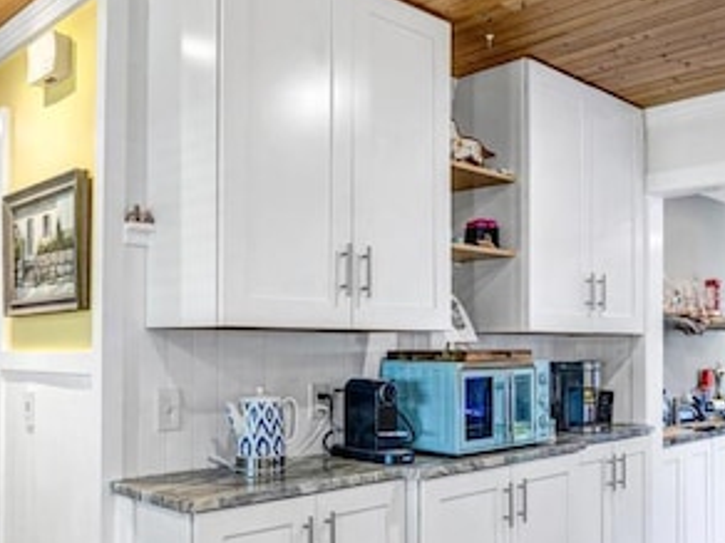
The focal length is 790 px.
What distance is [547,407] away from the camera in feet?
10.7

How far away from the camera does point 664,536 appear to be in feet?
13.1

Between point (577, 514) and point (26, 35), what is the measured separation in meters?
2.84

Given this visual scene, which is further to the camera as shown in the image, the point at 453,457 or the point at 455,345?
the point at 455,345

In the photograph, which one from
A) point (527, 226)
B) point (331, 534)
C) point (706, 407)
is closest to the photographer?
point (331, 534)

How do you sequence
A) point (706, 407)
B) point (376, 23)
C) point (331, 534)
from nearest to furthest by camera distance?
point (331, 534)
point (376, 23)
point (706, 407)

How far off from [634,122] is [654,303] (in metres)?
0.92

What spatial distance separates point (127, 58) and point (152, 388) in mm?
1037

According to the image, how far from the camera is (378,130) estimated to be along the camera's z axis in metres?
2.81

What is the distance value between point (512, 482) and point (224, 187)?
1.52 meters

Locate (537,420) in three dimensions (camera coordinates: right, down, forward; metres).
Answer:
(0.72, 0.61, 3.16)

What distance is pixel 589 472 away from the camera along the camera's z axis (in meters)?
3.37

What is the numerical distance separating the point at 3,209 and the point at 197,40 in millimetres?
1142

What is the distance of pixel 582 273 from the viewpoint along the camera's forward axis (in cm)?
364

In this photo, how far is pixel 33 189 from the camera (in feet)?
9.38

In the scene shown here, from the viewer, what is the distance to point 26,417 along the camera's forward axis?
2874 mm

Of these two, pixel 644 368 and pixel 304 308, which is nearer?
pixel 304 308

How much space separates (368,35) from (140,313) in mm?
1201

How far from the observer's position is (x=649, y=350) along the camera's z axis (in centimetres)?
399

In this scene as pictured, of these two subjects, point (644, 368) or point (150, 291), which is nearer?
point (150, 291)

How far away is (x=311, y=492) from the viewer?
234cm

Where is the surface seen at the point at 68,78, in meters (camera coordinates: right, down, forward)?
(-0.96, -0.63, 2.78)

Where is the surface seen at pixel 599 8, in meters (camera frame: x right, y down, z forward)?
(0.87, -0.94, 2.93)
